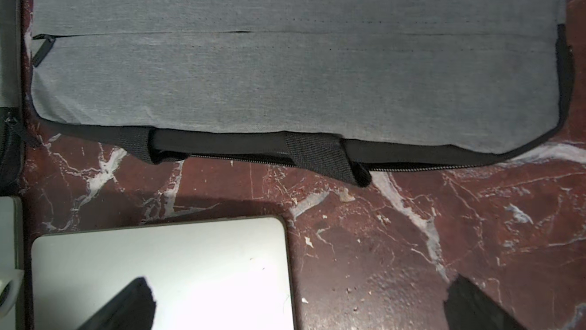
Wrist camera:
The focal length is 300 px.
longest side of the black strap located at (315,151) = 51mm
